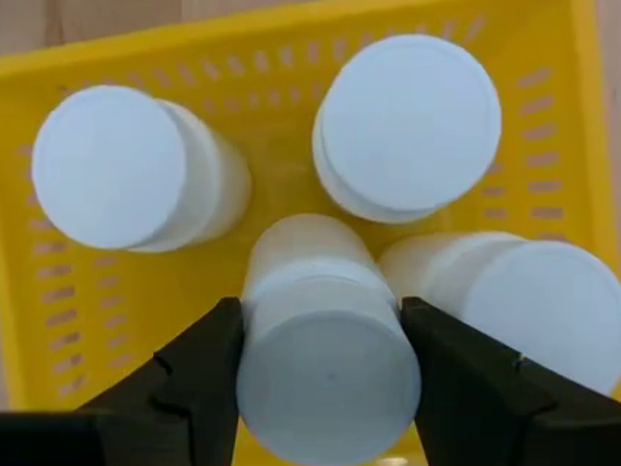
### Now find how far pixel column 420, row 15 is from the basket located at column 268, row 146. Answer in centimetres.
7.1

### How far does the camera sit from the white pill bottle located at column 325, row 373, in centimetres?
8.3

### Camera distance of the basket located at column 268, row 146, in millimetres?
167

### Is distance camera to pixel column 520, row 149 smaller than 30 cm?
Yes

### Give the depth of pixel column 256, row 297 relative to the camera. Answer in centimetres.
9.6

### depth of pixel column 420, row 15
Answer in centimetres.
11.2

